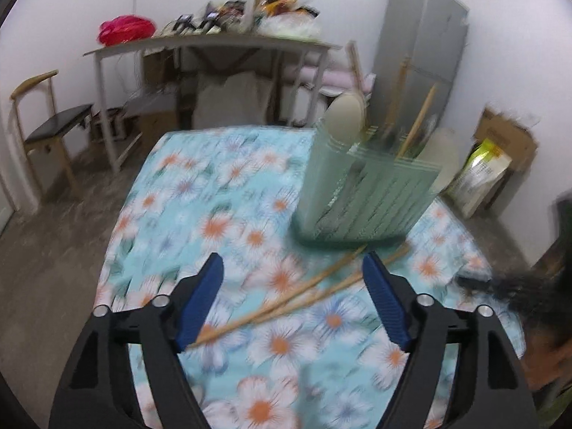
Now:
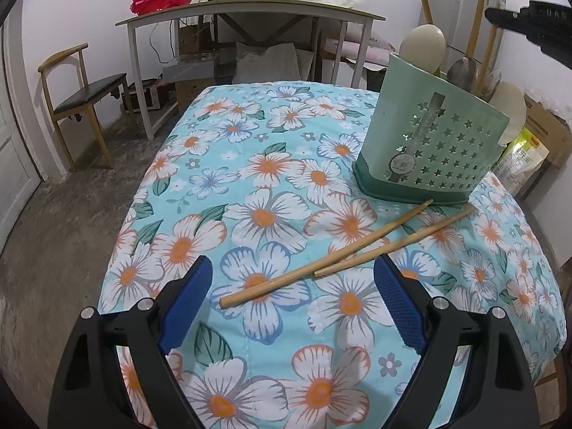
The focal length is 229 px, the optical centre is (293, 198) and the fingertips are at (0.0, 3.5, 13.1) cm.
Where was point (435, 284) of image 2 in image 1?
[360, 325]
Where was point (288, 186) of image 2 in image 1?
[229, 248]
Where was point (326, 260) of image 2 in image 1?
[260, 311]
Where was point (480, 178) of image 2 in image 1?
[419, 216]
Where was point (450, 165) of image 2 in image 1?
[379, 216]
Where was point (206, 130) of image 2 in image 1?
[162, 188]
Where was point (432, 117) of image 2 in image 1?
[354, 181]
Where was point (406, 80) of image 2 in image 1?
[324, 154]
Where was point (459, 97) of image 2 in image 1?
[380, 161]
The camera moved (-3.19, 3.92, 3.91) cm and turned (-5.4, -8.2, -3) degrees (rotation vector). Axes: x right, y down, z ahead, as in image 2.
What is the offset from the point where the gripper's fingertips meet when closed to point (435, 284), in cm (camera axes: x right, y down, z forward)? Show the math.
Same point in image 1: (360, 325)
Lens distortion: too large to triangulate
Estimated depth ≈ 16.0 cm
Right of the camera ≈ 12.2 cm
Down from the camera ≈ 7.5 cm
Offset = (right, down, depth) − fingertips = (12.2, 7.5, 16.0) − (0.0, 3.5, 13.1) = (12.2, 4.0, 2.9) cm
Between the fingers? no
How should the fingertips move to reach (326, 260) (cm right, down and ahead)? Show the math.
Same point in image 1: (260, 311)
Lens distortion: too large to triangulate
Estimated depth ≈ 16.5 cm
Right of the camera ≈ 2.5 cm
Down from the camera ≈ 4.6 cm
Offset = (right, down, depth) − fingertips = (2.5, 4.6, 16.5) − (0.0, 3.5, 13.1) = (2.5, 1.1, 3.4) cm
Between the fingers? no
